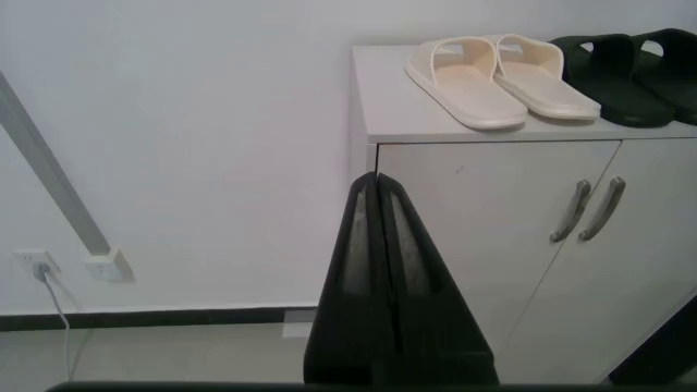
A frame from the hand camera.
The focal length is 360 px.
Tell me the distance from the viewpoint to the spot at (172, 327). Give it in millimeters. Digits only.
1049
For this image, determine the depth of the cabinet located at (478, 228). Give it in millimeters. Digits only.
460
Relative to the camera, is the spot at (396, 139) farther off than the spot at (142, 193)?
No
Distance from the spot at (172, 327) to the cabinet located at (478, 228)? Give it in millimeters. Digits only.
966
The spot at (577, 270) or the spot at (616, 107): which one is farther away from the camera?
spot at (577, 270)
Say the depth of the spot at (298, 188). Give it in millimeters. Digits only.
778
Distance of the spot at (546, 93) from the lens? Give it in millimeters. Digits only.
405
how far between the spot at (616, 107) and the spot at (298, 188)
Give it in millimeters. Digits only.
566
